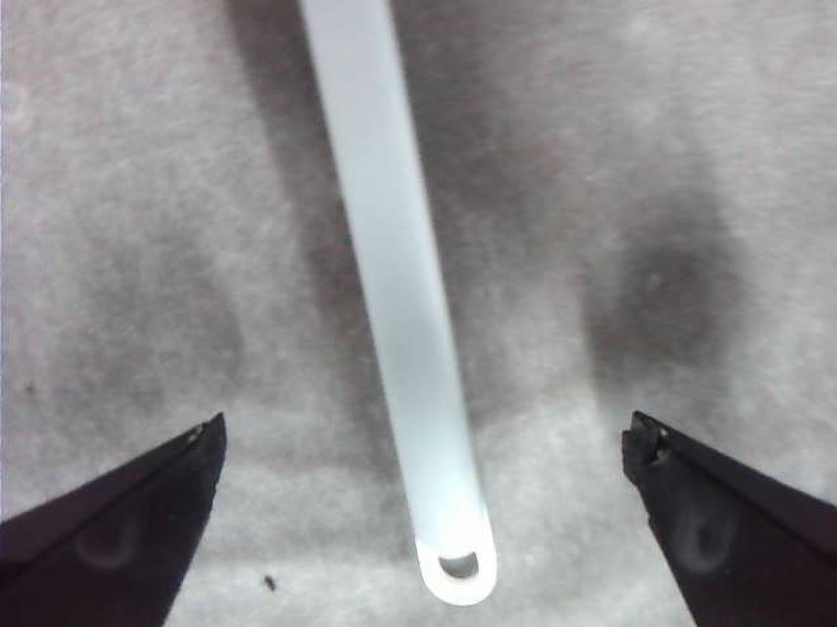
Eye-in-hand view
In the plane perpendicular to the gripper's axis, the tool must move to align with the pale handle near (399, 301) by 0.3 inches to the left and 0.9 inches up.
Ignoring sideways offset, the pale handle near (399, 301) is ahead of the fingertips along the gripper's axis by 0.9 inches.
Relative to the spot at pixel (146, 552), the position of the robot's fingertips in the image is higher.
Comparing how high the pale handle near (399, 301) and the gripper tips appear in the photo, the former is higher.
